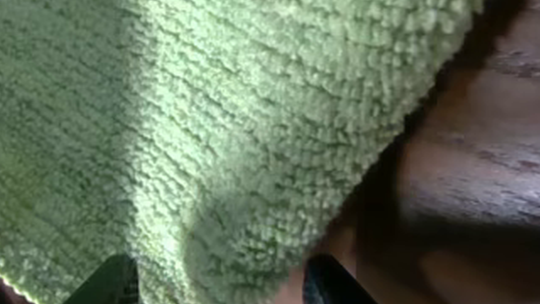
Which has the larger distance to the camera, the spot at pixel (213, 298) or the spot at pixel (388, 44)? -> spot at pixel (213, 298)
How far off is the spot at pixel (151, 59) from whoever took this picture (centimetres)? Leave out the unit. -> 10.2
what's the real distance the spot at pixel (388, 44) to the spot at pixel (120, 217)
Report lengths in centimetres. Leave out the unit. -> 6.1
closer one? the spot at pixel (309, 19) / the spot at pixel (120, 217) -> spot at pixel (309, 19)
Along the viewing direction, how far away is the spot at pixel (193, 186) (centimetres)? Leave out the unit. -> 9.6
Depth estimate for the spot at pixel (390, 220), please. Report lengths in centimetres. Leave out the unit. -> 8.9
The spot at pixel (309, 19) from the spot at pixel (213, 298), distance (centimetres)? Leave out the unit. -> 4.9
